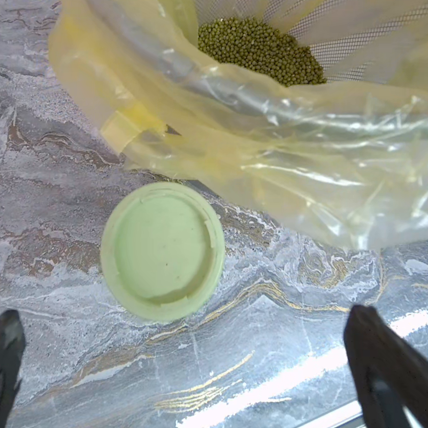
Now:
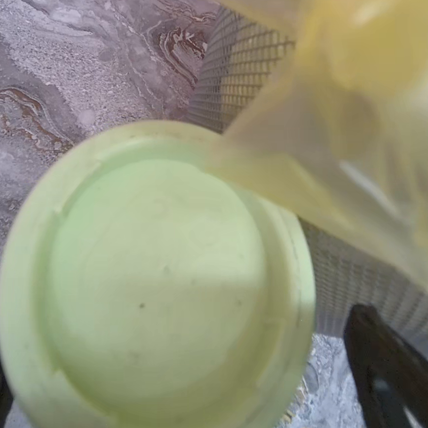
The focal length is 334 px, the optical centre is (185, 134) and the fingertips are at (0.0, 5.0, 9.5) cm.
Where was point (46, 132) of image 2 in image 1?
[77, 152]
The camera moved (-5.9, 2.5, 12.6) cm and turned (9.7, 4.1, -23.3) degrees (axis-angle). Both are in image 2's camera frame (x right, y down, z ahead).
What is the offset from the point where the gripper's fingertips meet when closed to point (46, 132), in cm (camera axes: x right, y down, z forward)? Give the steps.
Match in image 1: (77, 152)
Lens distortion: small, but non-square pixels can throw off triangulation
Estimated depth ≈ 23.4 cm
Right of the camera = (x - centre x) · depth / focal length = (46 - 185) · 23.4 / 334 = -9.7 cm
Down from the camera = (y - centre y) · depth / focal length = (132 - 134) · 23.4 / 334 = -0.1 cm
From the fingertips = (right, down, depth) - fingertips = (-9.7, -0.1, 23.4) - (0.0, 5.0, 9.5) = (-9.7, -5.1, 13.9) cm
Between the fingers? no
